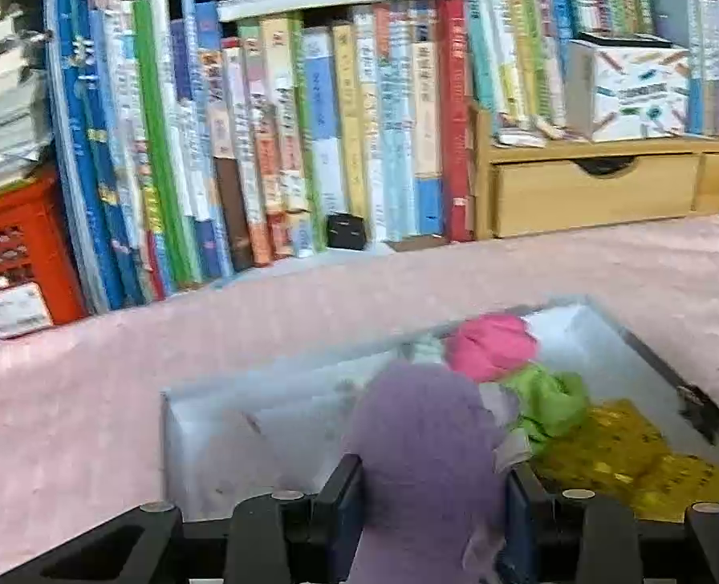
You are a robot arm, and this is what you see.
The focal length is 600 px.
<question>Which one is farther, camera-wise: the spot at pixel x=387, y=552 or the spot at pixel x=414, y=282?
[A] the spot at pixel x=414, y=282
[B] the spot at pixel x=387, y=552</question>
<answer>[A] the spot at pixel x=414, y=282</answer>
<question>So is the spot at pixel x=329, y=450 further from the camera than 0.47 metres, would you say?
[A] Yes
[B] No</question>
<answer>[B] No</answer>
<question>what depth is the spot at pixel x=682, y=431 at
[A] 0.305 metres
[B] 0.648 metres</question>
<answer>[A] 0.305 metres</answer>
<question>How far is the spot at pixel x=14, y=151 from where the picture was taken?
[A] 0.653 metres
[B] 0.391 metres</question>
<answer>[B] 0.391 metres</answer>
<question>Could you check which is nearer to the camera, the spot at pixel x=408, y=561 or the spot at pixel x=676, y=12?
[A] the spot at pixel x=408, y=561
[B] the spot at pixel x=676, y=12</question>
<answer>[A] the spot at pixel x=408, y=561</answer>
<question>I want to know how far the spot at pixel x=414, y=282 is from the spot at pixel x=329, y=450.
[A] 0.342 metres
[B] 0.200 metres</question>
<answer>[B] 0.200 metres</answer>
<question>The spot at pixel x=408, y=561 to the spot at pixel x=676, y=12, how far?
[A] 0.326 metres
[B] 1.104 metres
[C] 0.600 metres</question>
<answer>[C] 0.600 metres</answer>
